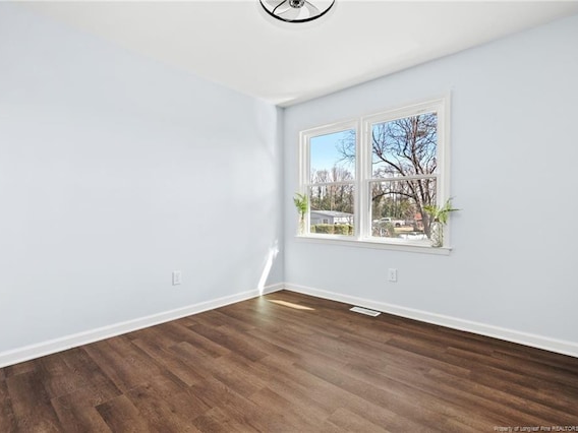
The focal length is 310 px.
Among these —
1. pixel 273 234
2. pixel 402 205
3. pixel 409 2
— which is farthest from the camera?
pixel 273 234

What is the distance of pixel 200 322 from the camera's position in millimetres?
2999

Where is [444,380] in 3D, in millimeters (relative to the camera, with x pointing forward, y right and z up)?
(2018, 987, -1050)

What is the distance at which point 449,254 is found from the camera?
9.62 feet

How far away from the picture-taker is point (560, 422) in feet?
5.37

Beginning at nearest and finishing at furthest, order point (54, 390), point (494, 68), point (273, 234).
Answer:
point (54, 390) < point (494, 68) < point (273, 234)

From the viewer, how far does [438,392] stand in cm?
188

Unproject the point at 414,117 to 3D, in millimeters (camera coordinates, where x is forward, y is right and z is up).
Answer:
(3215, 1277, 1013)

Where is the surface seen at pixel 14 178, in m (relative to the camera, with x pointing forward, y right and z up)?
(2.14, -1.96, 0.27)

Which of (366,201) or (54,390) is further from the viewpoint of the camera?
(366,201)

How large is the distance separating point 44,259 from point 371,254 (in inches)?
118

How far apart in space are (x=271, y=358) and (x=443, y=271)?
5.89 feet

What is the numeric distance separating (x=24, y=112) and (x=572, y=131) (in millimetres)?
4010

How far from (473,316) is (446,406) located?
4.29ft

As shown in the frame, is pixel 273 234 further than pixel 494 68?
Yes

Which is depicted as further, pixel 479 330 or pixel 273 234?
pixel 273 234

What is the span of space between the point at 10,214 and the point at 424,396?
298 centimetres

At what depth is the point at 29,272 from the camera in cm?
221

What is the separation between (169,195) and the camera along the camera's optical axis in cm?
303

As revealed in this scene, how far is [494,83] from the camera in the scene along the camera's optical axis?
8.75 feet

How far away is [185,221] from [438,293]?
258cm

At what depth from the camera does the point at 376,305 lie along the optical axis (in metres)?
3.40

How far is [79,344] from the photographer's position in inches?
96.0
